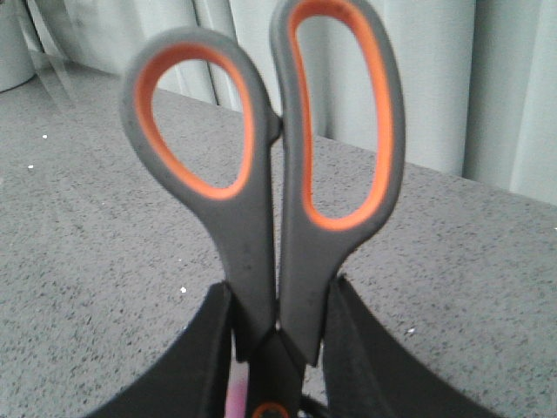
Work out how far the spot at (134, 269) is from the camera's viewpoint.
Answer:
333 mm
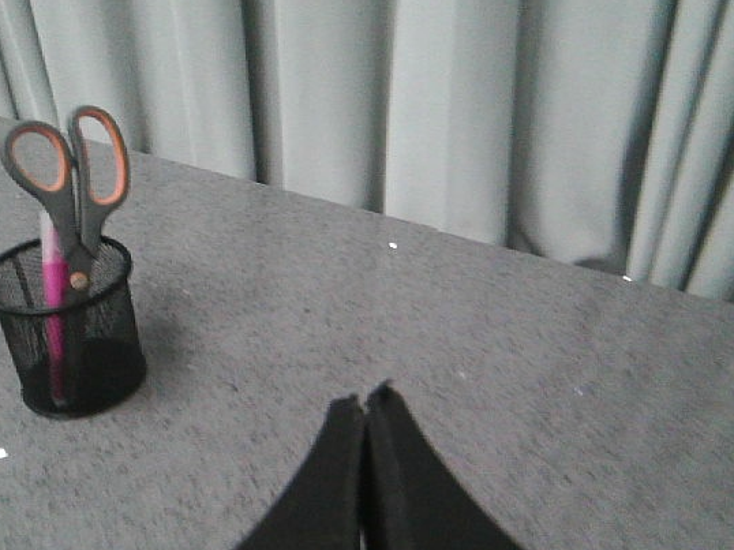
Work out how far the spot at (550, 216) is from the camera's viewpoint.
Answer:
660 mm
